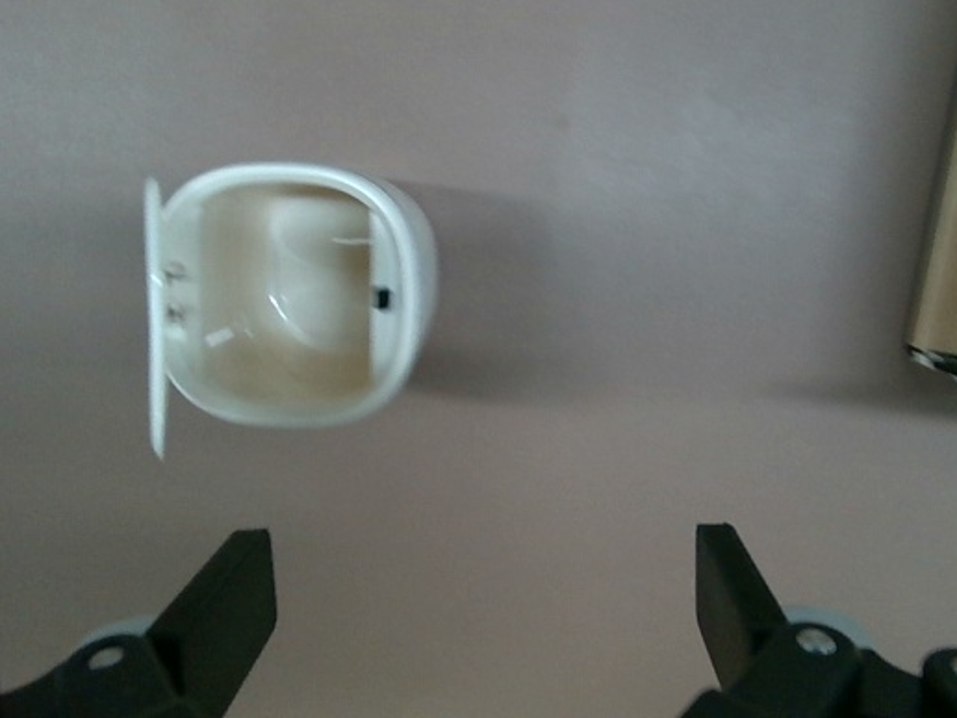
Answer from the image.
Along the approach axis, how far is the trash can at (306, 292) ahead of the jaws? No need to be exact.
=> 0.31 m more.
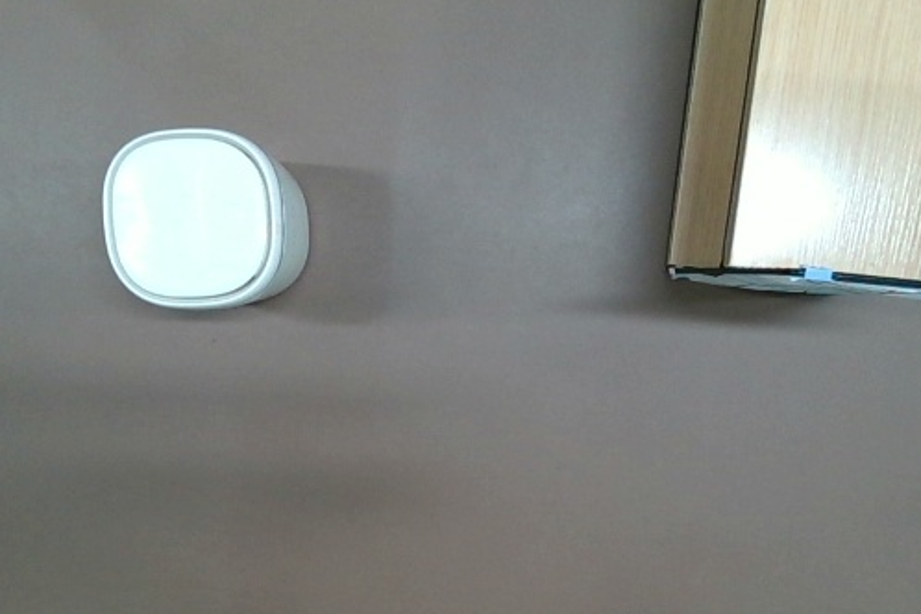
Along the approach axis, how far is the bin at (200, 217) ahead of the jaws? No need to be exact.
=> 0.38 m more.
